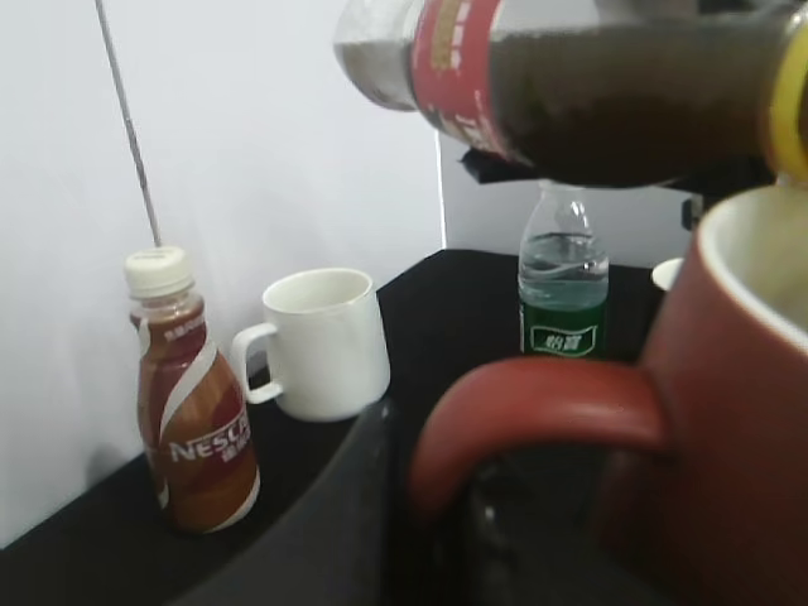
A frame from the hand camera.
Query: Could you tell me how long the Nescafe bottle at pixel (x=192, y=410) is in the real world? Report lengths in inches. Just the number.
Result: 6.3
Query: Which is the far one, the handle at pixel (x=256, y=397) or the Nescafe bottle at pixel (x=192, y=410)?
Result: handle
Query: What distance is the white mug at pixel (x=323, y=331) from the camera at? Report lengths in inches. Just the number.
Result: 16.8
